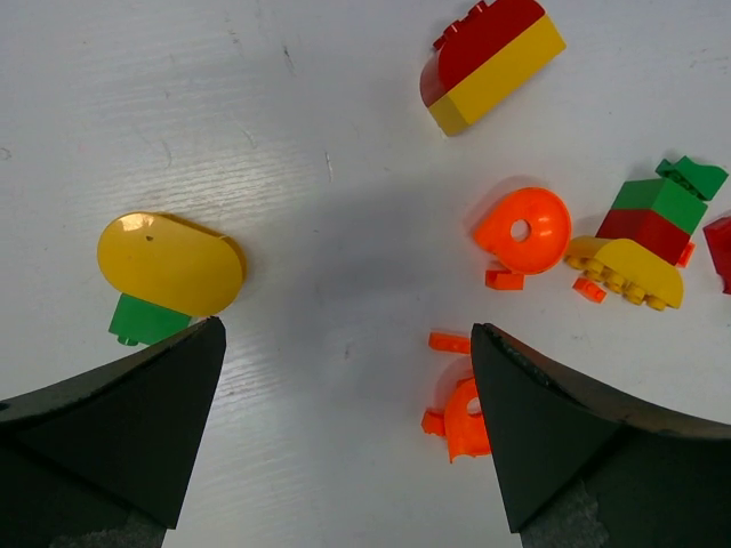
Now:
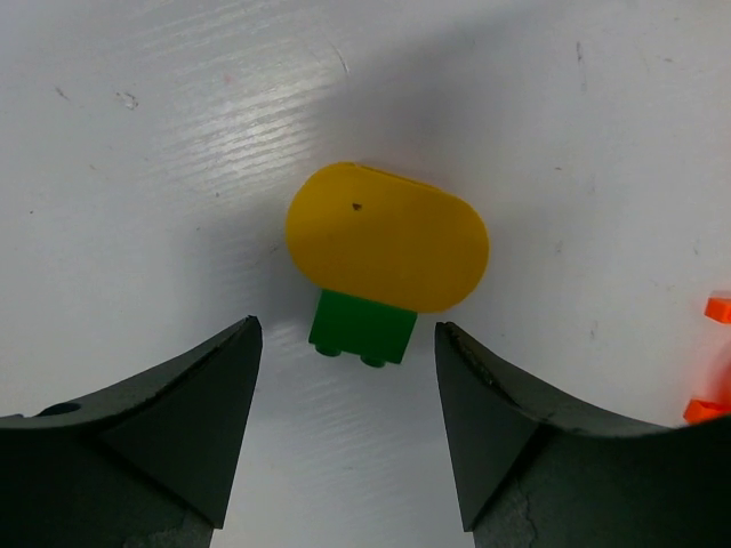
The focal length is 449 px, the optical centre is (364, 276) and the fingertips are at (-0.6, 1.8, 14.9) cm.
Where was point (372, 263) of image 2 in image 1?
[158, 277]
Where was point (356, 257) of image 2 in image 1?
[147, 272]
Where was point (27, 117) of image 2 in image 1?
out of view
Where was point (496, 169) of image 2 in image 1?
[270, 228]
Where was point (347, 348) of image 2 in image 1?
[137, 338]
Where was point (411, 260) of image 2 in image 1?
[186, 278]
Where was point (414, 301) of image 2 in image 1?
[188, 308]
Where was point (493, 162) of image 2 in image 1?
[269, 223]
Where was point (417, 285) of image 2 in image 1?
[190, 296]
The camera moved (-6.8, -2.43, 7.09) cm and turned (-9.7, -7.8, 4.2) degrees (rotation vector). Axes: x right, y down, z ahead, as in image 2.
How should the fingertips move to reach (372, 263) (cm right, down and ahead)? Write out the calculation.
Match in image 1: (158, 277)
Lens distortion: small
Corrected for the turn = (158, 277) rotated by (9.7, 7.8, -4.2) degrees = (224, 215)
Shift in x = 224 - 372 = -148 px
Pixels from centre = 224 - 364 = -140 px
Depth = (focal length × move right - pixels from centre × move ahead) / shift = (449 × (-6.8) - (-140) × 7.09) / (-148) = (-3053.2 - (-992.6)) / (-148) = -2060.6 / (-148) = 13.9 cm
Right of the camera = (x - centre x) × depth / focal length = (372 - 364) × 13.9 / 449 = 0.2 cm
Down from the camera = (y - centre y) × depth / focal length = (263 - 276) × 13.9 / 449 = -0.4 cm
From the fingertips = (right, down, depth) - fingertips = (0.2, -0.4, 13.9) - (-0.6, 1.8, 14.9) = (0.8, -2.2, -1.0) cm
Would closing now pinch that exact spot? no
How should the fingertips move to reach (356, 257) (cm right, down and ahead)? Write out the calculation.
Match in image 1: (147, 272)
Lens distortion: small
Corrected for the turn = (147, 272) rotated by (9.7, 7.8, -4.2) degrees = (214, 211)
Shift in x = 214 - 356 = -142 px
Pixels from centre = 214 - 364 = -150 px
Depth = (focal length × move right - pixels from centre × move ahead) / shift = (449 × (-6.8) - (-150) × 7.09) / (-142) = (-3053.2 - (-1063.5)) / (-142) = -1989.7 / (-142) = 14.0 cm
Right of the camera = (x - centre x) × depth / focal length = (356 - 364) × 14.0 / 449 = -0.2 cm
Down from the camera = (y - centre y) × depth / focal length = (257 - 276) × 14.0 / 449 = -0.6 cm
From the fingertips = (right, down, depth) - fingertips = (-0.2, -0.6, 14.0) - (-0.6, 1.8, 14.9) = (0.4, -2.4, -0.9) cm
Would closing now pinch that exact spot? no
